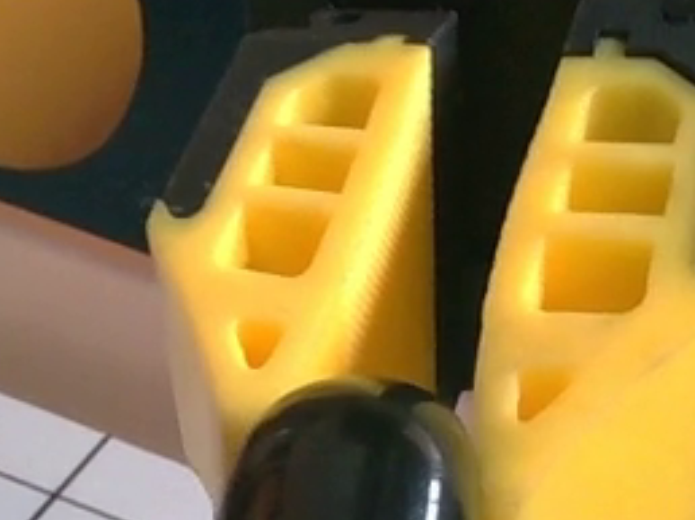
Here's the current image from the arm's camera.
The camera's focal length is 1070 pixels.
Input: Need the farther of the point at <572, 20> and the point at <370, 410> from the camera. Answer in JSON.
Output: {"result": "point at <572, 20>"}
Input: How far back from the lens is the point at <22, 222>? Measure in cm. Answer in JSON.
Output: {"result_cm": 75.9}
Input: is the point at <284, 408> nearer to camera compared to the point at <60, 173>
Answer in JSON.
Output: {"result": true}
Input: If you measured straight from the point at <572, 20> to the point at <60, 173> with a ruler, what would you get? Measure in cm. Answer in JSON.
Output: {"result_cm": 64.4}
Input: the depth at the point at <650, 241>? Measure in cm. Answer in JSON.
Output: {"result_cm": 10.8}
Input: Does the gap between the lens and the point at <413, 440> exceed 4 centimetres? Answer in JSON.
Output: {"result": true}
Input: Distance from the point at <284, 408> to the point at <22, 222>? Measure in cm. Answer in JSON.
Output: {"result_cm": 71.4}
